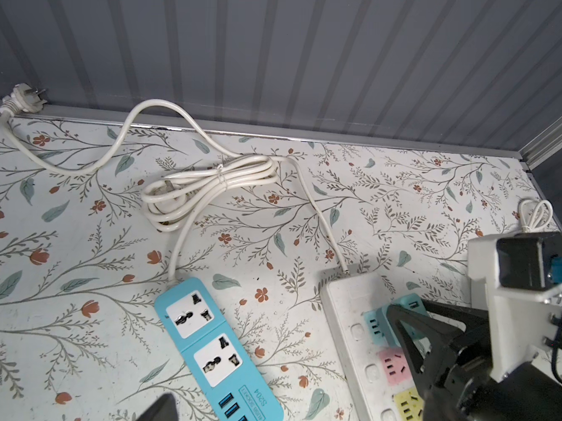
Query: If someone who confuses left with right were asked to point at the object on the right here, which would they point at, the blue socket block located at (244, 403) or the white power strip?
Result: the blue socket block
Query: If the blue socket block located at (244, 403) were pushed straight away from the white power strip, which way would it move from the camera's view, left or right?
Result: left
